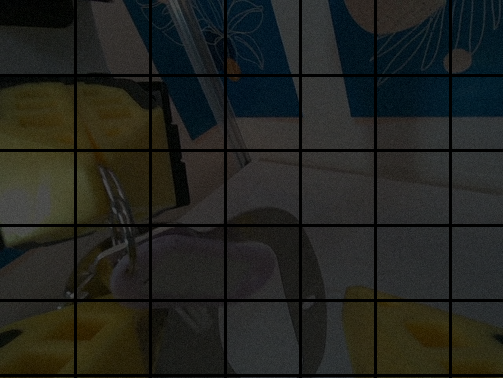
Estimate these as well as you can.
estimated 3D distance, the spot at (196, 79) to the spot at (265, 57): 22.9 cm
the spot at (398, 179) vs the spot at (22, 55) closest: The spot at (22, 55)
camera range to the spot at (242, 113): 86.7 cm
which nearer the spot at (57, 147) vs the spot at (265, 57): The spot at (57, 147)
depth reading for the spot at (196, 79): 83.5 cm
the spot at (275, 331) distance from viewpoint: 43.4 cm
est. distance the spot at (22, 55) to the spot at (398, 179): 65.0 cm
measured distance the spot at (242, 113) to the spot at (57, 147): 82.1 cm
